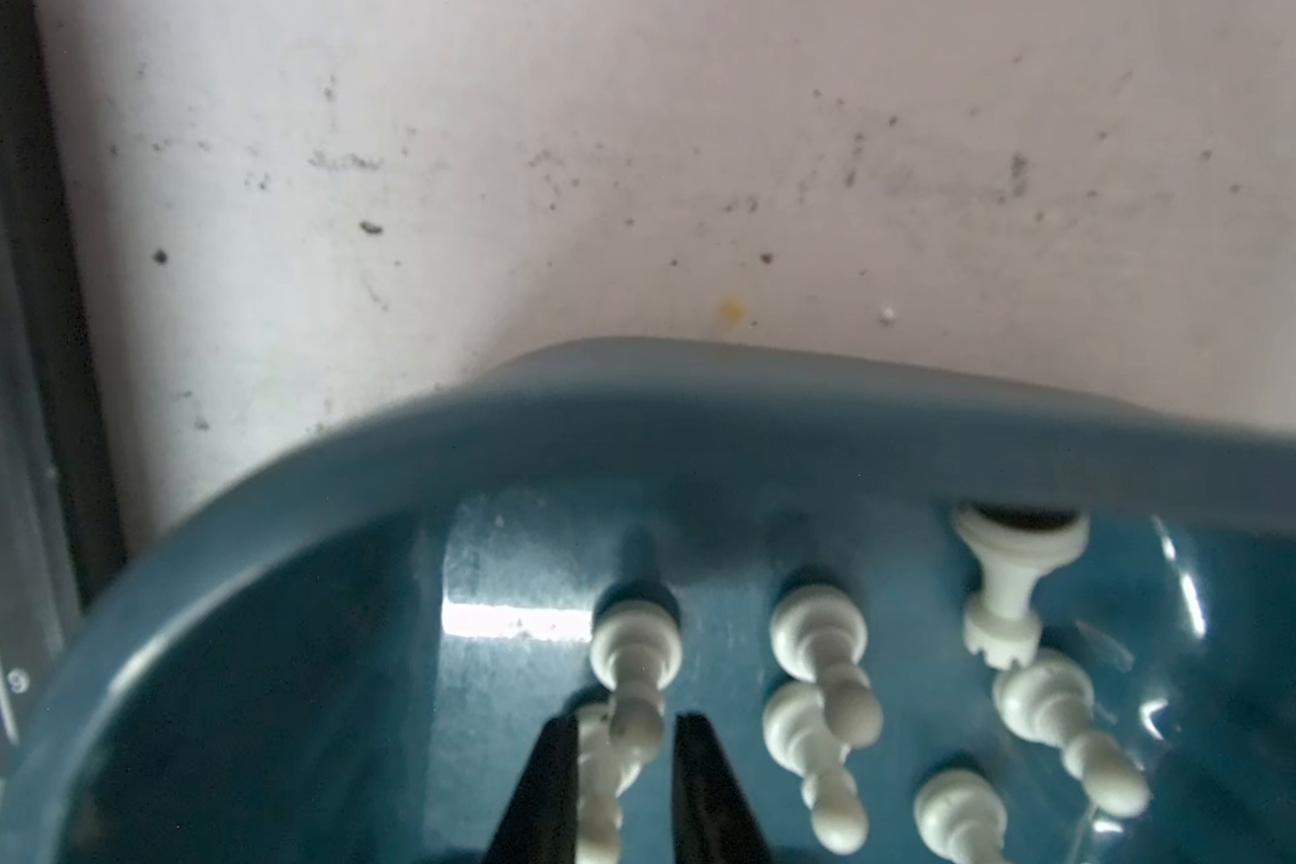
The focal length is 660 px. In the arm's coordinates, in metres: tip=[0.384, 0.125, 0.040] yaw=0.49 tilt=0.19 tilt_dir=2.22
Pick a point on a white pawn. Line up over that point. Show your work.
White pawn: pixel (636, 676)
Where the gripper would land: (617, 720)
Offset right in the picture ≈ 0.003 m
Offset up in the picture ≈ 0.001 m
Picture right, in the arm's axes = (cos(yaw), sin(yaw)) = (cos(0.49), sin(0.49)) = (0.882, 0.471)
Picture up, in the arm's axes = (-sin(yaw), cos(yaw)) = (-0.471, 0.882)
Move = offset right * picture right + offset up * picture up = 0.003 * (0.882, 0.471) + 0.001 * (-0.471, 0.882) = (0.002, 0.002) m
New position = tip + move = (0.384, 0.125) + (0.002, 0.002) = (0.386, 0.127) m
Distance to move = sqrt(0.002^2 + 0.002^2) = 0.003 m
Lined up to begin with (within 0.02 m)? 0.003 < 0.02, so yes
